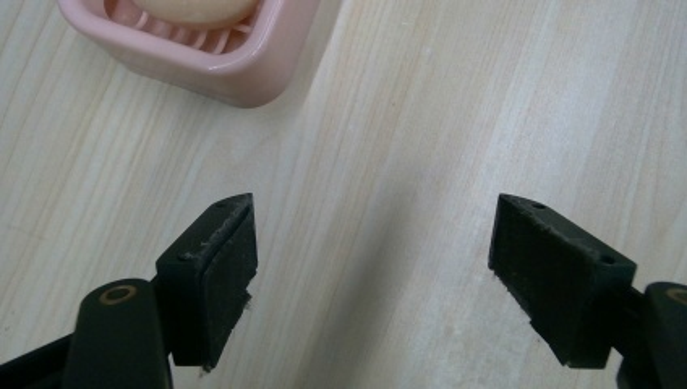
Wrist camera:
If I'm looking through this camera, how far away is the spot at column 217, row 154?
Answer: Approximately 15.3cm
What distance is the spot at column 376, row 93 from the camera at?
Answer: Approximately 15.3cm
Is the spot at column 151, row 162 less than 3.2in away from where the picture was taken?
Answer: No
